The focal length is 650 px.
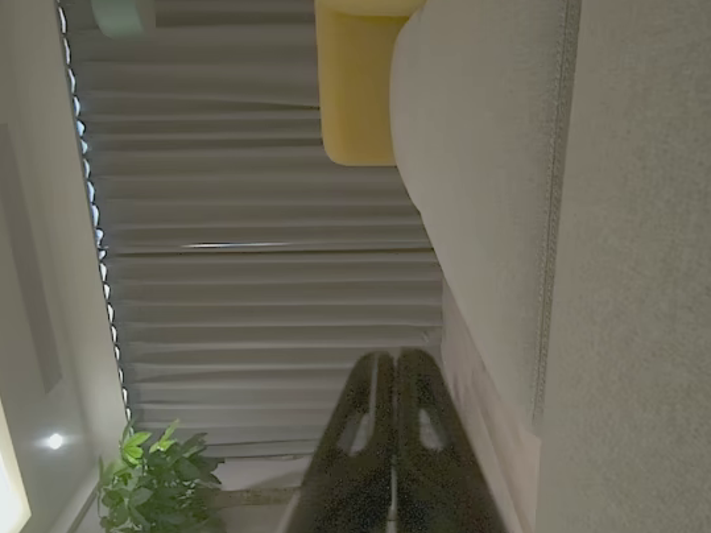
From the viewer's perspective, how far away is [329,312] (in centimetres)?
400.4

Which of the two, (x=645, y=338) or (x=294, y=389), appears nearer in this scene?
(x=645, y=338)

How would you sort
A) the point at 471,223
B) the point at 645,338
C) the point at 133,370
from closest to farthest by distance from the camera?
the point at 645,338 → the point at 471,223 → the point at 133,370

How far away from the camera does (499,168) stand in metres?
0.651

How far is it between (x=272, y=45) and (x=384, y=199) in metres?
1.020

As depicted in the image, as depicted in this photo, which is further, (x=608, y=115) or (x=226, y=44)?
(x=226, y=44)

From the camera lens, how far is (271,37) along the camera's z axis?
140.59 inches

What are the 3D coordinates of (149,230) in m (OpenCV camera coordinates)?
(-1.177, -0.201, 3.826)

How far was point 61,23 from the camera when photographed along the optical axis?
3444 millimetres

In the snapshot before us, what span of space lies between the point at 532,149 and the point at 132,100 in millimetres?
3424

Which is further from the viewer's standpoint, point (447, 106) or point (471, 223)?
point (447, 106)

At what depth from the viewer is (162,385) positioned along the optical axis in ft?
13.391

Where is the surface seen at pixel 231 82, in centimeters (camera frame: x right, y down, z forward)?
(-66.3, -98.4, 363.0)

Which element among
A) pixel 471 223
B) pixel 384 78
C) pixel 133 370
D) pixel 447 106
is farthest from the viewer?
pixel 133 370

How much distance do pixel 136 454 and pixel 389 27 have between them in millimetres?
2544

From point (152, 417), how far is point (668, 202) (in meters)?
4.258

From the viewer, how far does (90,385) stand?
3.918 metres

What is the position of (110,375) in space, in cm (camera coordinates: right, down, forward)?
(-146.6, 65.7, 392.7)

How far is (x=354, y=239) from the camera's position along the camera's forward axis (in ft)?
12.689

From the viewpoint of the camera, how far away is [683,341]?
0.225 m

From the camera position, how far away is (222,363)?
13.330 ft

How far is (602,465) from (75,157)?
3718 mm

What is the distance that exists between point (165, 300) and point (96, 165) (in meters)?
0.842
